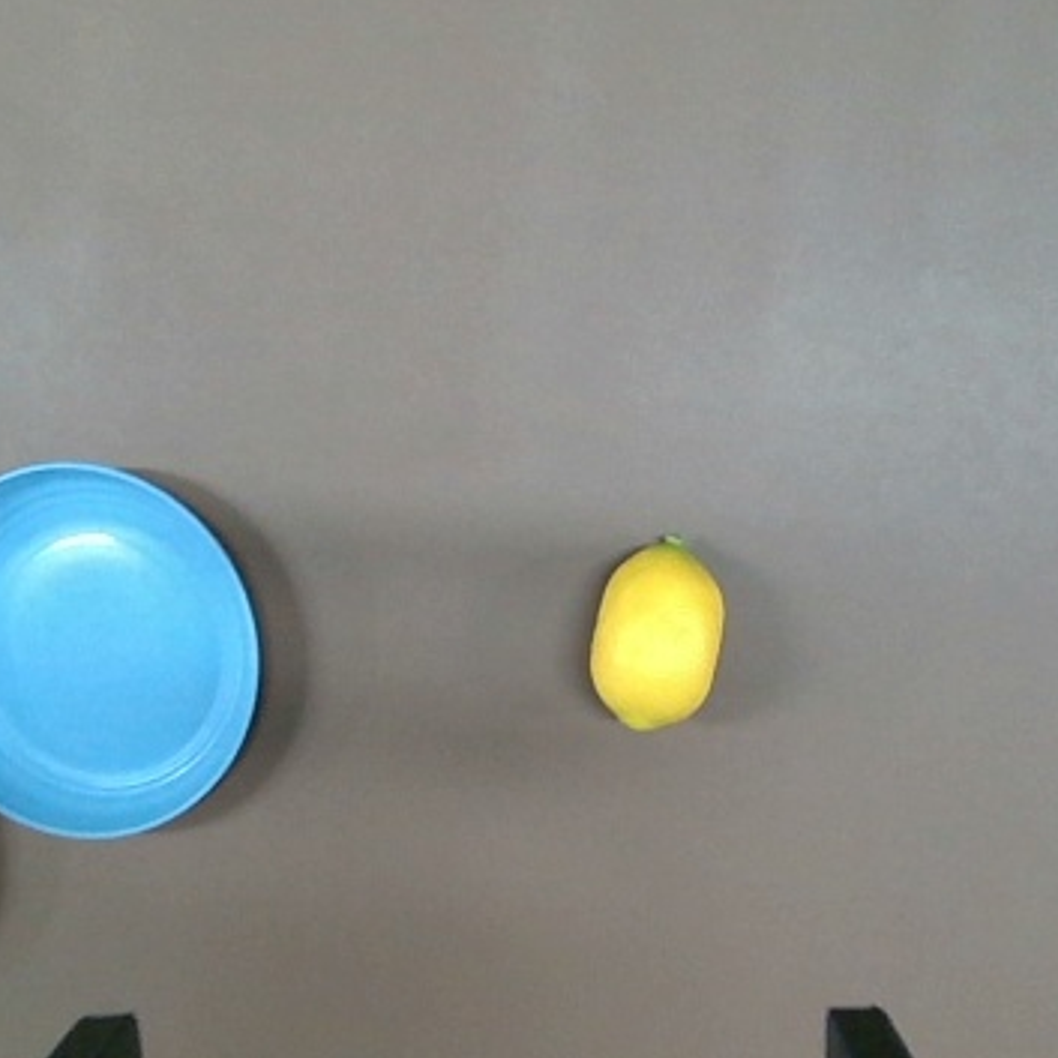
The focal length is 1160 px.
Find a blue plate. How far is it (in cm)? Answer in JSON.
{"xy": [82, 627], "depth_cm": 61.2}
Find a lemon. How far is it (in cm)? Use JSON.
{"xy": [660, 615], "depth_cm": 51.3}
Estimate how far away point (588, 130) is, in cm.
55.7
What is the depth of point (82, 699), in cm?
61.7
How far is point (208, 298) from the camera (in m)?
0.591
